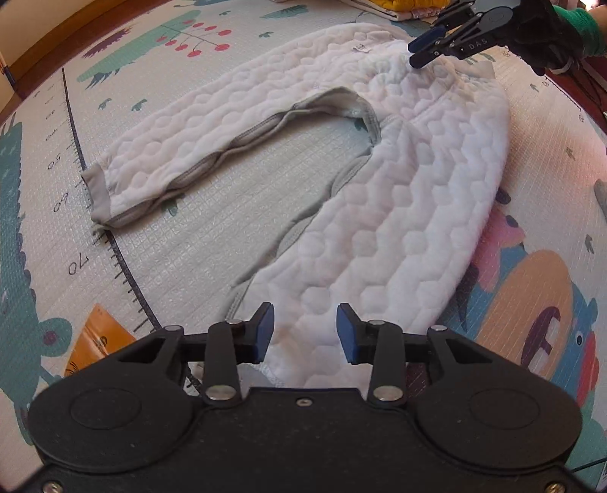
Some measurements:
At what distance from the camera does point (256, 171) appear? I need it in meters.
0.243 m
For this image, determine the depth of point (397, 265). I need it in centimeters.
19.3 cm
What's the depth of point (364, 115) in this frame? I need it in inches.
9.5 in
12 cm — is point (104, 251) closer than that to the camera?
no
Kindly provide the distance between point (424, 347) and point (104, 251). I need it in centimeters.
26.5 cm
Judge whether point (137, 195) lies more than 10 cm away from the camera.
yes
